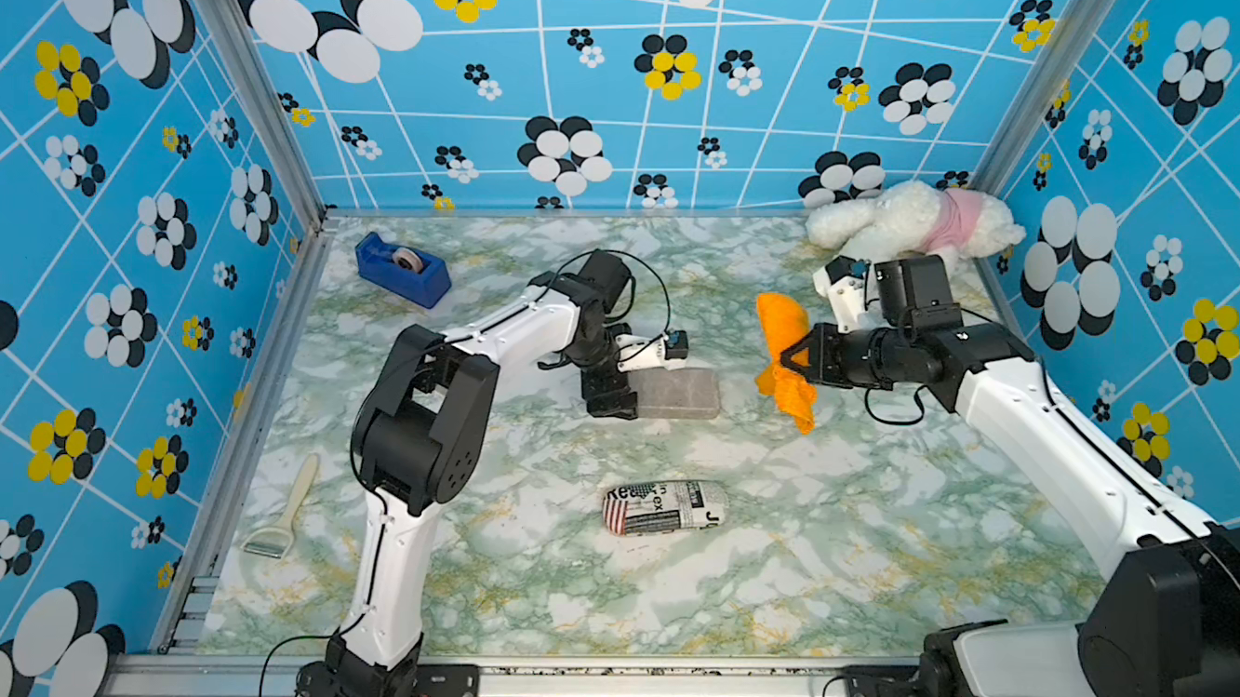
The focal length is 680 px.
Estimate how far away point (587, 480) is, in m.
0.92
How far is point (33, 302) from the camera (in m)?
0.67
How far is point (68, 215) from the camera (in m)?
0.71
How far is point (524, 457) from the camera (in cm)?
94.1
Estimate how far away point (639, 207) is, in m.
1.27
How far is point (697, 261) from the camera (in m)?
1.16
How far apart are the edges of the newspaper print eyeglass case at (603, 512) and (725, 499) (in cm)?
15.5
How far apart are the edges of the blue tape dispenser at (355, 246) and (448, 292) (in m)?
0.17
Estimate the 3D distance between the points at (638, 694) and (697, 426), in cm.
33.8
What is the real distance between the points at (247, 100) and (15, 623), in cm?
70.9
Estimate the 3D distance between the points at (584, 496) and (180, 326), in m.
0.58
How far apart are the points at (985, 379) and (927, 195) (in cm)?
61.1
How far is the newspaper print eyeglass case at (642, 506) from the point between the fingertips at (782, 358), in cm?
25.6
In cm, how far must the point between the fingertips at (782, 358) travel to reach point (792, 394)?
4.5
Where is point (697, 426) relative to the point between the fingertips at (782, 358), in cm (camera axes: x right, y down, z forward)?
-8.7, 11.1, 12.5
